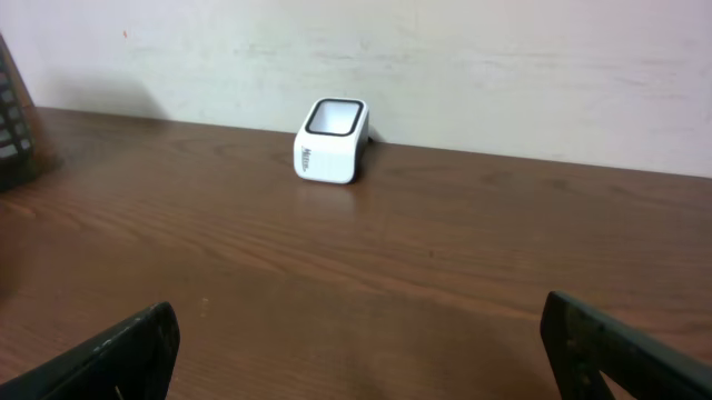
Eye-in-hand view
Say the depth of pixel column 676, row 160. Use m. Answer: 0.498m.
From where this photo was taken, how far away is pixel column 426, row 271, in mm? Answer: 352mm.
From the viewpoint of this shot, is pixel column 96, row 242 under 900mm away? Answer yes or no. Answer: Yes.
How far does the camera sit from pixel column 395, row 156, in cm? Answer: 57.9cm.
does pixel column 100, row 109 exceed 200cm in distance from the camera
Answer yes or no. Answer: No.
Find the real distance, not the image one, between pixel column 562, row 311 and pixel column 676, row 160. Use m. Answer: 0.581m.
